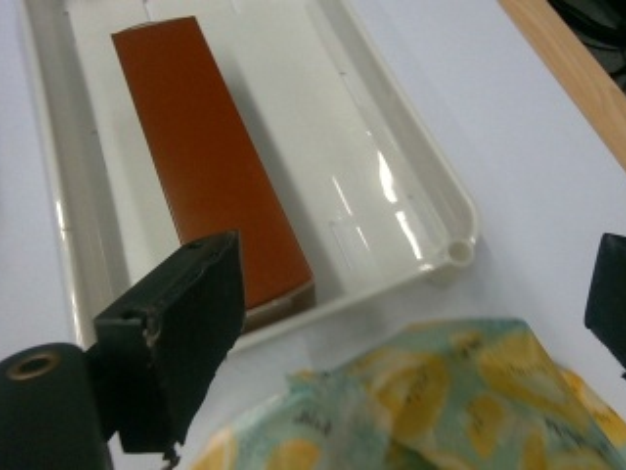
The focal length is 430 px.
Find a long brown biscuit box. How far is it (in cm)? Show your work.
Pixel: (220, 192)
Endpoints: (165, 191), (256, 150)
Size in pixels = sqrt((256 - 165)^2 + (191 - 150)^2) = 100 px
Physical size: about 4.7 cm
Distance = focal length * physical size / size in pixels = 430 * 4.7 / 100 = 20.2 cm
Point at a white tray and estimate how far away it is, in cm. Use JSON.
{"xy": [374, 200], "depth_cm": 27.5}
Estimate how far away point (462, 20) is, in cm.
36.6
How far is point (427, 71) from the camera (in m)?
0.335
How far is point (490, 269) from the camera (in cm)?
26.9
